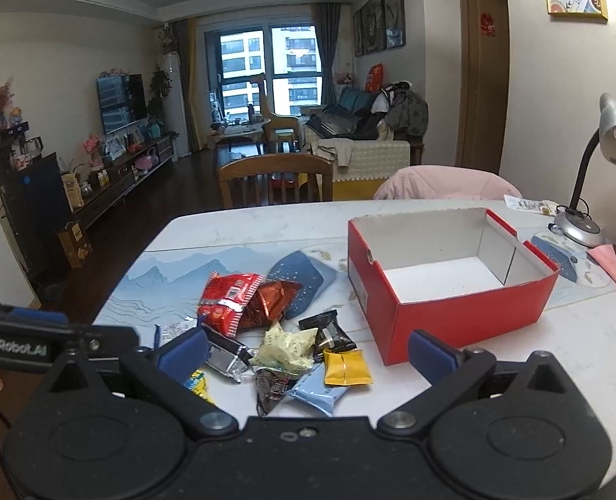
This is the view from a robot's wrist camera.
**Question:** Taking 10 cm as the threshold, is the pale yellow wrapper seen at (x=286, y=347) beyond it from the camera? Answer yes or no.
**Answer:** Yes.

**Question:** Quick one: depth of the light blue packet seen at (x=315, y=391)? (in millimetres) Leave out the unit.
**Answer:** 320

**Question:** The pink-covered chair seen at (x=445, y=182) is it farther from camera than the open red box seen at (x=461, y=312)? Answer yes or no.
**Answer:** Yes.

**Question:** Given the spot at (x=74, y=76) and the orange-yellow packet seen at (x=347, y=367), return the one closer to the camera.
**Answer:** orange-yellow packet seen at (x=347, y=367)

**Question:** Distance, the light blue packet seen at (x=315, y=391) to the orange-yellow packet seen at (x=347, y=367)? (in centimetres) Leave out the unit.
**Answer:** 4.8

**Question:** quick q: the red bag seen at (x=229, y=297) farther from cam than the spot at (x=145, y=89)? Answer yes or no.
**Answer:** No.

